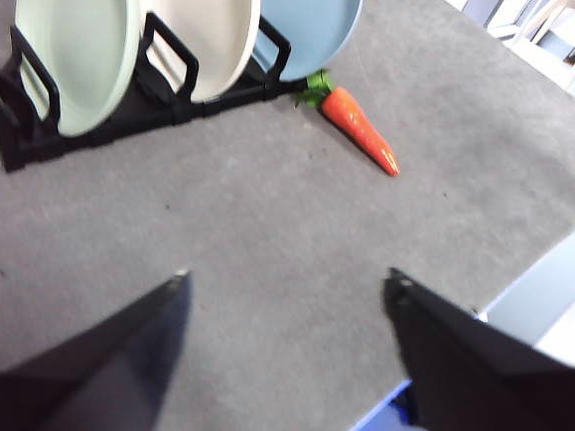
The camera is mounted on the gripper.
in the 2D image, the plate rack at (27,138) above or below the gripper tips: above
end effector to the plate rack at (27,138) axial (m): 0.314
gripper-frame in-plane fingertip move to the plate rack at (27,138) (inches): left: 9.8; down: 1.2
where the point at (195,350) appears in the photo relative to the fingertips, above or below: below
